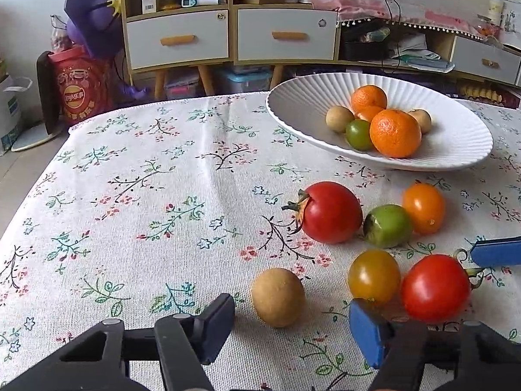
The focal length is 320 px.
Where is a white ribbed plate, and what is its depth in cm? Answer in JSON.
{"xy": [453, 149], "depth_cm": 24.9}
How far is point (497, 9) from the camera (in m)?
1.144
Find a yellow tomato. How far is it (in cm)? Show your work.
Pixel: (374, 277)
Endpoints: (348, 270), (400, 283)
Size in the image = sqrt((400 - 348)**2 + (283 - 270)**2) = 54 px
Physical size ~ 2.7 cm
Depth = focal length * physical size / size in the image = 320 * 2.7 / 54 = 16.0 cm
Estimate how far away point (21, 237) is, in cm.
18.9
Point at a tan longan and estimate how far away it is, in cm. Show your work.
Pixel: (278, 297)
Endpoints: (269, 269), (288, 326)
Size in the image = sqrt((288 - 269)**2 + (326 - 269)**2) = 60 px
Physical size ~ 2.9 cm
Depth = focal length * physical size / size in the image = 320 * 2.9 / 60 = 15.5 cm
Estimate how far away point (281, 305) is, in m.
0.146
